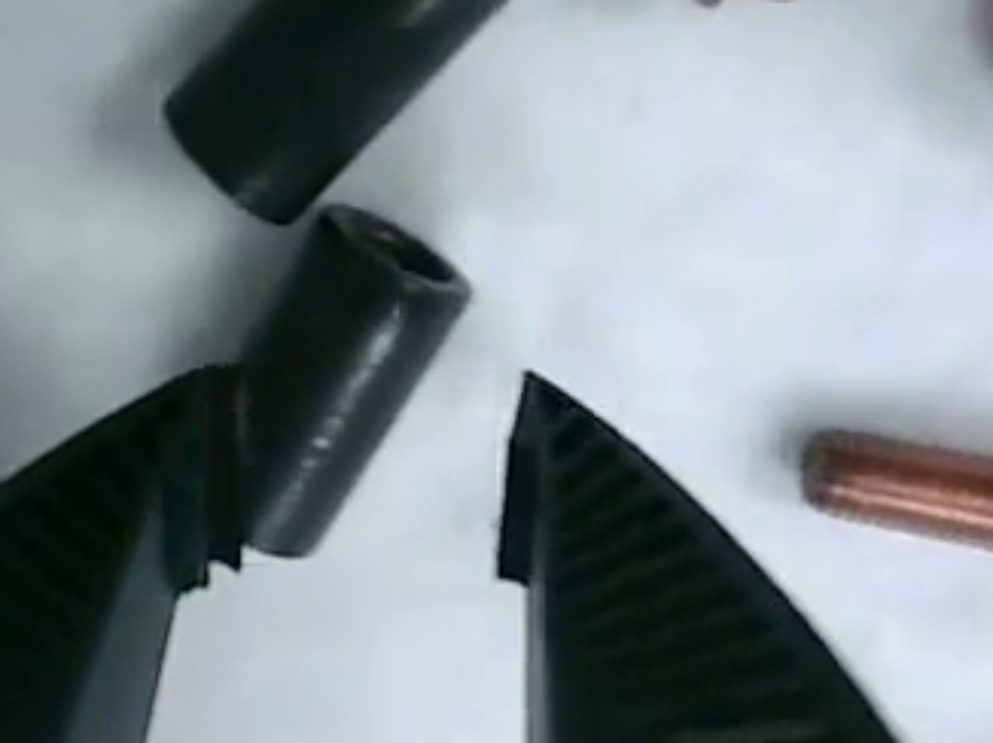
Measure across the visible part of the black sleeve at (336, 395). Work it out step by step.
Actual size ≈ 1.7 cm
Edge pixels: (249, 343), (390, 428)
Apparent size = √((390 − 249)² + (428 − 343)²) = 165 px
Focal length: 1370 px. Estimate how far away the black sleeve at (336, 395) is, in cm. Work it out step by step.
Depth = focal length × actual size / apparent size = 1370 × 1.7 / 165 = 14.1 cm
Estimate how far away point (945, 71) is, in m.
0.142
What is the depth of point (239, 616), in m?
0.163
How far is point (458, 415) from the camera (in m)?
0.155
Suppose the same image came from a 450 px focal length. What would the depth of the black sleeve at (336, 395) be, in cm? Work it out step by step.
Depth = focal length × actual size / apparent size = 450 × 1.7 / 165 = 4.6 cm
